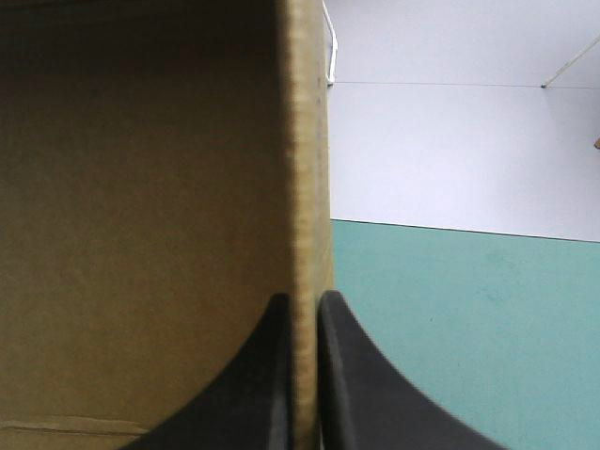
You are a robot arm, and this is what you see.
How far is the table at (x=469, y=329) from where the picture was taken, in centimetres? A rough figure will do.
53 centimetres
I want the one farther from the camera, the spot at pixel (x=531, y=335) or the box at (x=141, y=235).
the spot at pixel (x=531, y=335)
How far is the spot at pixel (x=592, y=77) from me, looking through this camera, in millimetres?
804 millimetres
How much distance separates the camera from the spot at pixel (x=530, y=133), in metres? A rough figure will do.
0.75 metres
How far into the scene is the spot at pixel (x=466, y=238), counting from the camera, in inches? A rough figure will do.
24 inches
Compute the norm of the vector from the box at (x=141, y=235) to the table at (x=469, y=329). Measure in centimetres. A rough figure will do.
45 centimetres
